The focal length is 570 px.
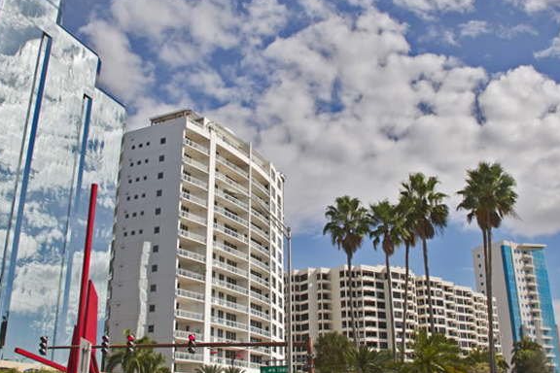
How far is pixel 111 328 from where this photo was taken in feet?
251

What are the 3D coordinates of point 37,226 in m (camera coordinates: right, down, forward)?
(-25.85, 4.29, 61.76)

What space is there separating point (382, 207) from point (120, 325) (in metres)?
39.0

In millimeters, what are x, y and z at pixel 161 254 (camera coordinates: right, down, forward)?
(-16042, 9178, 78523)

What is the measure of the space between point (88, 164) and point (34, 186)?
32.6ft

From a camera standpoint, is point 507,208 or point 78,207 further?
point 78,207

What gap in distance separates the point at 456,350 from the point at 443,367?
161cm

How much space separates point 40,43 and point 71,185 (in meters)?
16.2

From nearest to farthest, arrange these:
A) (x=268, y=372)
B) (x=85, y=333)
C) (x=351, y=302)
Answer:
1. (x=85, y=333)
2. (x=268, y=372)
3. (x=351, y=302)

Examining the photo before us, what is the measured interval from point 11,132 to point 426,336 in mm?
45143

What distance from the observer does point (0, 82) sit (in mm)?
58154

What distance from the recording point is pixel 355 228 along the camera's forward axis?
62.2 m

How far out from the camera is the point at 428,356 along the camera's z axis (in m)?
36.9

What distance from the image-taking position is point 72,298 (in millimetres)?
65543

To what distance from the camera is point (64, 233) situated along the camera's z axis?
215ft

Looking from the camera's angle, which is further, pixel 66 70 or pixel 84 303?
pixel 66 70

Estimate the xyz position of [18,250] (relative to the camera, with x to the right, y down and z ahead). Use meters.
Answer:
(-26.57, 6.47, 59.07)

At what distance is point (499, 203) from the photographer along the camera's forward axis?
1907 inches

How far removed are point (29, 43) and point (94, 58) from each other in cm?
1165

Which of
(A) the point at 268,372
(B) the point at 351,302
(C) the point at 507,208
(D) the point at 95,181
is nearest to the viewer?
(A) the point at 268,372

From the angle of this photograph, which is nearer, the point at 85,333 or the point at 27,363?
the point at 85,333

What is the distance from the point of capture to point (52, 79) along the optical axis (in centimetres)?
6526

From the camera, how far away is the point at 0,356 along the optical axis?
180 feet
